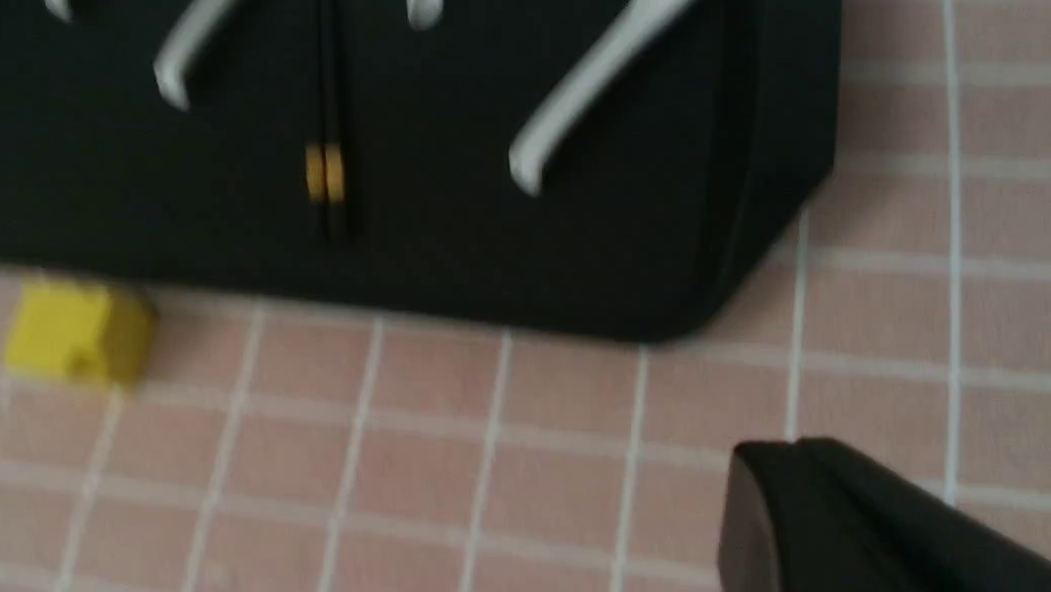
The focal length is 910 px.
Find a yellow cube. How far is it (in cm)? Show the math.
Pixel: (77, 330)
Edges: (70, 383), (92, 282)
Apparent span = sqrt((92 - 70)^2 + (383 - 282)^2) = 103 px
Physical span: about 4.0 cm
Depth = focal length * physical span / apparent span = 910 * 4.0 / 103 = 35.3 cm
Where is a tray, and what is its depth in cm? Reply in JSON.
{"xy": [12, 166], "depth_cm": 41.2}
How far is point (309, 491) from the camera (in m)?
0.338
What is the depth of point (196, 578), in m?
0.338
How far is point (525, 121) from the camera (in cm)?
36.3
